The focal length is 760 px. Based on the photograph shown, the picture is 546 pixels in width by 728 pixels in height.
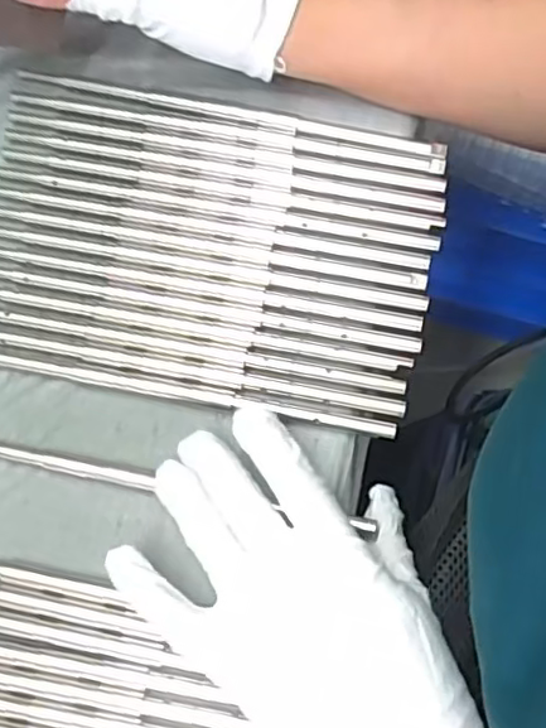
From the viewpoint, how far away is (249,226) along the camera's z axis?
36.2cm

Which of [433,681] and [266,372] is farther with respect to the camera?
[266,372]

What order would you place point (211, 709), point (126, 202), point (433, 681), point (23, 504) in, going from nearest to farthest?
point (433, 681)
point (211, 709)
point (23, 504)
point (126, 202)

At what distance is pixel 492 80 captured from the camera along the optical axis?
1.134 feet

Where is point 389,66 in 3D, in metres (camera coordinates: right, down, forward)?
(0.052, -0.130, 0.346)

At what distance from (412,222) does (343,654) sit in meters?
0.194

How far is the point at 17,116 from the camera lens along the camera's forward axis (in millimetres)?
390

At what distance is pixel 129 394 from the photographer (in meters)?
0.346

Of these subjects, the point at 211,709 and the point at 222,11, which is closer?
the point at 211,709

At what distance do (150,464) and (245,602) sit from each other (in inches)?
3.05

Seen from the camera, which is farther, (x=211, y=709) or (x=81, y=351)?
(x=81, y=351)

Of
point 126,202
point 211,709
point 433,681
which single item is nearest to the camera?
point 433,681

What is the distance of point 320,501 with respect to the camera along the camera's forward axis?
11.87 inches

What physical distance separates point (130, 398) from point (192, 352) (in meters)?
0.035

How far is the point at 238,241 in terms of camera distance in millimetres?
360

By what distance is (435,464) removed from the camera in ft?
1.574

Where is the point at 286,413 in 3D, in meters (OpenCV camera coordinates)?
(0.006, 0.022, 0.335)

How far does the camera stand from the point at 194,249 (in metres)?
0.360

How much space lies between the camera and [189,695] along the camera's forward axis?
0.302m

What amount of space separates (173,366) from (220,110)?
130mm

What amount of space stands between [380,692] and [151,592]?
0.314 feet

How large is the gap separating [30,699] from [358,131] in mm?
290

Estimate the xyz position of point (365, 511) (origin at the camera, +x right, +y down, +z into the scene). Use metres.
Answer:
(0.042, 0.068, 0.341)
